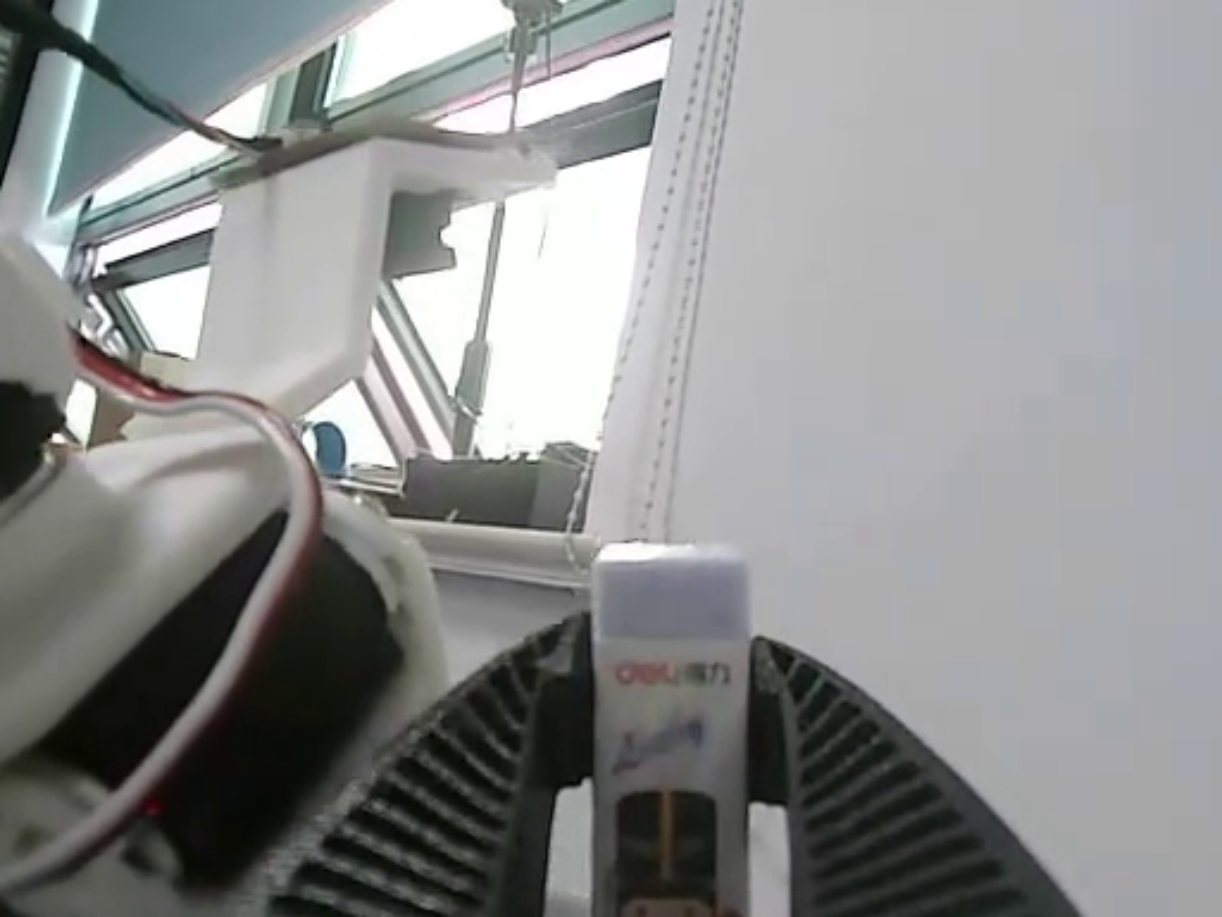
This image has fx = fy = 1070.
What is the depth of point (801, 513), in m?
0.589
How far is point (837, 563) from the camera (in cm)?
56.5
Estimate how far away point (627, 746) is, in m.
0.124
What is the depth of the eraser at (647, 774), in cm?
12.7
